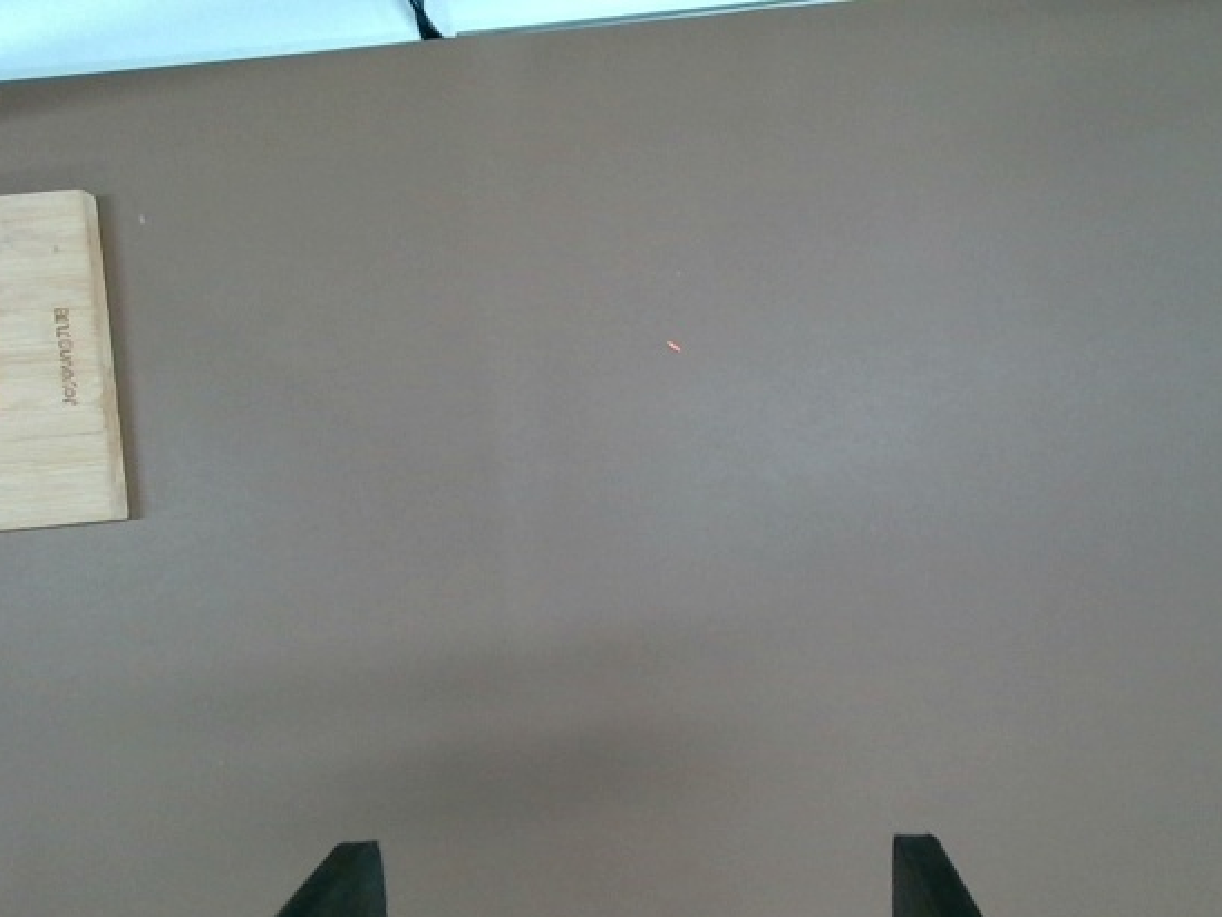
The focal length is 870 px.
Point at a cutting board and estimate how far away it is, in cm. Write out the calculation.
Pixel: (50, 429)
Opposite edges: (24, 194), (53, 525)
Span in the image = sqrt((53 - 24)^2 + (525 - 194)^2) = 332 px
Physical span: about 24.0 cm
Depth = focal length * physical span / span in the image = 870 * 24.0 / 332 = 62.9 cm
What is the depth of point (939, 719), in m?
0.640
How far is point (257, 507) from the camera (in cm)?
64.0
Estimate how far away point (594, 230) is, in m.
0.632
